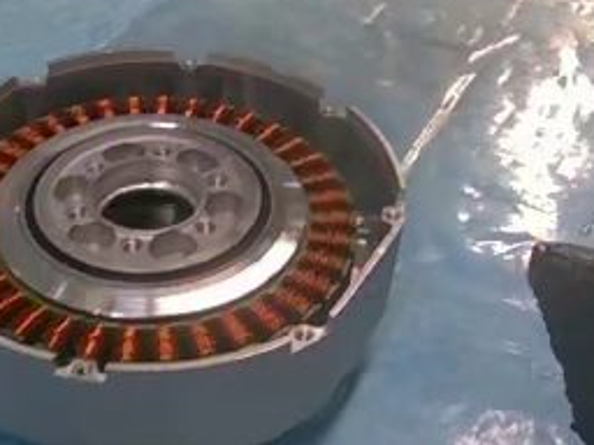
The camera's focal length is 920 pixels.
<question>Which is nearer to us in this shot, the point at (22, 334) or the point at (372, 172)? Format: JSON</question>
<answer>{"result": "point at (22, 334)"}</answer>
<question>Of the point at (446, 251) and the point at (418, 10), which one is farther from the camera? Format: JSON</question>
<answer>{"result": "point at (418, 10)"}</answer>
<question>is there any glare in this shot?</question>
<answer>yeah, there's bright glare on the right side.</answer>
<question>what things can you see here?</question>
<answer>a round metal motor part with copper coils, shiny blue plastic sheeting, a dark object at the right edge</answer>
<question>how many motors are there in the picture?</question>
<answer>there's just one.</answer>
